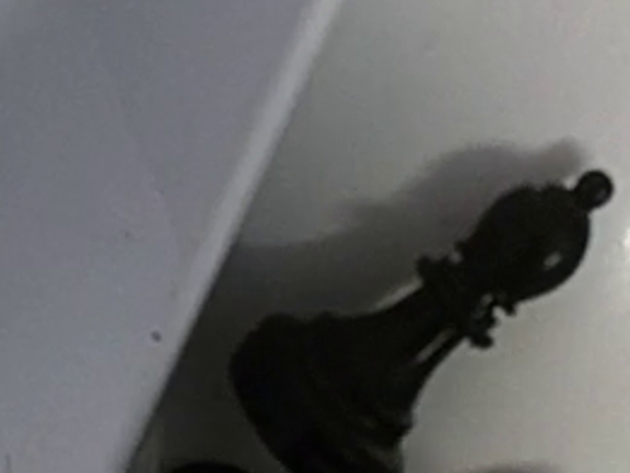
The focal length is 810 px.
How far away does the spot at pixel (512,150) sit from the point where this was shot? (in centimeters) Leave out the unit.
7.3
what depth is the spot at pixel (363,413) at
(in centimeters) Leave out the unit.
7.2
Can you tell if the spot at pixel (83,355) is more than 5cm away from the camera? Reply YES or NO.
YES
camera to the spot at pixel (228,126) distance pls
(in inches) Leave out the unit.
3.0
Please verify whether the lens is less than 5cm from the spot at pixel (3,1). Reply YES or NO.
NO
